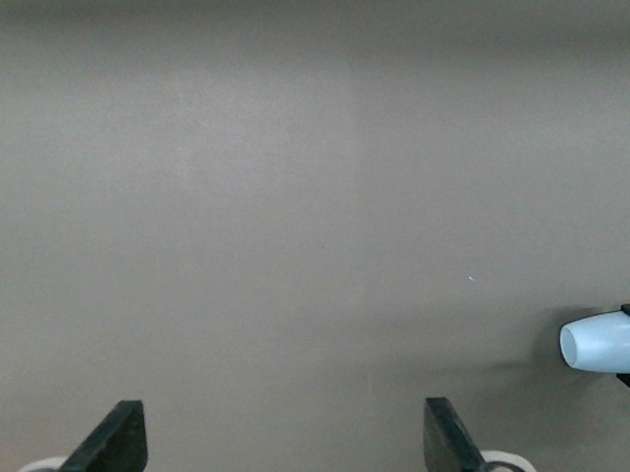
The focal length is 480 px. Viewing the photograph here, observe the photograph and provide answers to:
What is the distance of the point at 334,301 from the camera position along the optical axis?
59.9 cm

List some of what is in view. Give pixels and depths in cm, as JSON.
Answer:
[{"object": "cup", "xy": [602, 343], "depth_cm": 53.8}]

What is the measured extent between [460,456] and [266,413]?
0.536 m

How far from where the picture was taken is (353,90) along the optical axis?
0.579m

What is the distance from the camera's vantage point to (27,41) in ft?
1.875

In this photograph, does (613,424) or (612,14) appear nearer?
(612,14)

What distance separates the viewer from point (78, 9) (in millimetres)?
569

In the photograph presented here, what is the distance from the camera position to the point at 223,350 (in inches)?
23.75

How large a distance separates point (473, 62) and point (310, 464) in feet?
1.795

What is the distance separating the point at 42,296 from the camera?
597 millimetres

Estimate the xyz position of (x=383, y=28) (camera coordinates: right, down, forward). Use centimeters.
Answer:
(8.1, -24.7, 57.3)

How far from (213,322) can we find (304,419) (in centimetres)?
17.3

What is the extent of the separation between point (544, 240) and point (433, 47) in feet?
0.900

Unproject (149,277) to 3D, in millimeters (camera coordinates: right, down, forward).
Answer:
(-207, 52, 595)

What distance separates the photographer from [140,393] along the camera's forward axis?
60.8cm

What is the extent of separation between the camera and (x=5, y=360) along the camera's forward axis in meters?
0.603

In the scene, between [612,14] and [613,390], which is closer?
[612,14]
